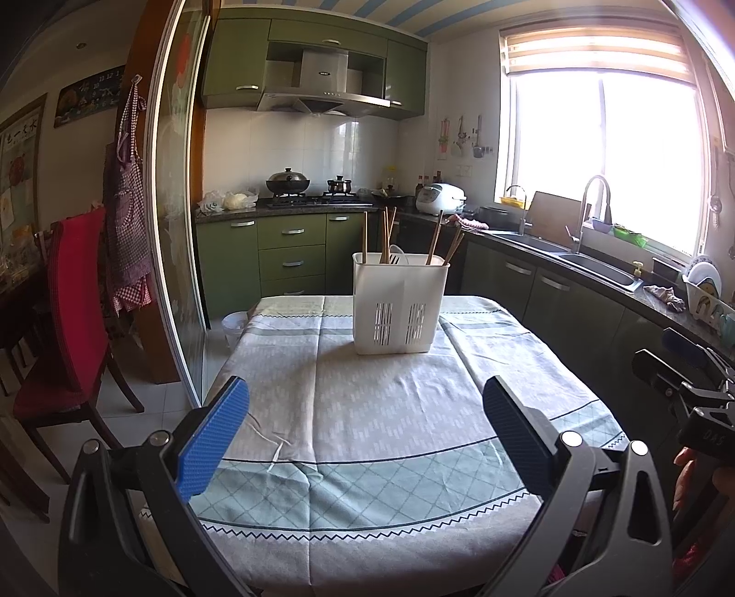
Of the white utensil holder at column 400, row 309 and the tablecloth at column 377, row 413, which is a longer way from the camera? The white utensil holder.
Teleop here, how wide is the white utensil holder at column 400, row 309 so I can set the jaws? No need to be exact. Approx. 14 centimetres.
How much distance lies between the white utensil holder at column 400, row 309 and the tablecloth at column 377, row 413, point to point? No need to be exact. Approx. 16 centimetres.
